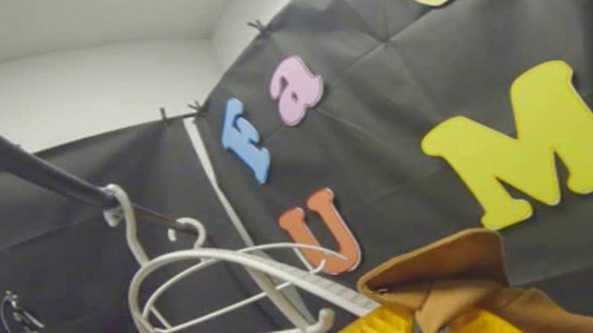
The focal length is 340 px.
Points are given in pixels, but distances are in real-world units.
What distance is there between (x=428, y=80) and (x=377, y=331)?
2.212 feet

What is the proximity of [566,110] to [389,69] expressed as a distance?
1.333 ft

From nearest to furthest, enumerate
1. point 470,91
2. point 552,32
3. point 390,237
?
point 552,32 < point 470,91 < point 390,237

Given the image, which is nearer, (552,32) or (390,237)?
(552,32)

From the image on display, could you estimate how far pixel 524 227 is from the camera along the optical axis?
22.58 inches

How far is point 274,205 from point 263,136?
0.825ft

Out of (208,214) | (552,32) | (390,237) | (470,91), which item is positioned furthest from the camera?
(208,214)

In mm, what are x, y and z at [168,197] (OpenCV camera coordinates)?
(-551, 126, 1304)

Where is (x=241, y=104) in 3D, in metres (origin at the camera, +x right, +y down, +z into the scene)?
(-0.201, -0.234, 1.112)

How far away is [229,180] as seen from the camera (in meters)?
1.248

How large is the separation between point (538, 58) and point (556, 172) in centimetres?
25.5

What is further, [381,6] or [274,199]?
[274,199]

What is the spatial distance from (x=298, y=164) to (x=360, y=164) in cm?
21.5

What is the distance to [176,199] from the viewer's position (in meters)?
1.273

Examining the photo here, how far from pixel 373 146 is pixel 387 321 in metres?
0.727

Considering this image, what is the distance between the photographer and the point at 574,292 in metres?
0.496

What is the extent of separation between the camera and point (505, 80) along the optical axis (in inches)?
20.94

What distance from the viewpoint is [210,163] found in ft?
4.185

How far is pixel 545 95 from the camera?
18.76 inches

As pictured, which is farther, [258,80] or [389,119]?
[258,80]

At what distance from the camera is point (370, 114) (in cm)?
80.0

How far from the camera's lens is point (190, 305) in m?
1.231

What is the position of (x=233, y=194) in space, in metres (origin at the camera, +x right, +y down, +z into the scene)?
(-0.243, 0.110, 1.240)
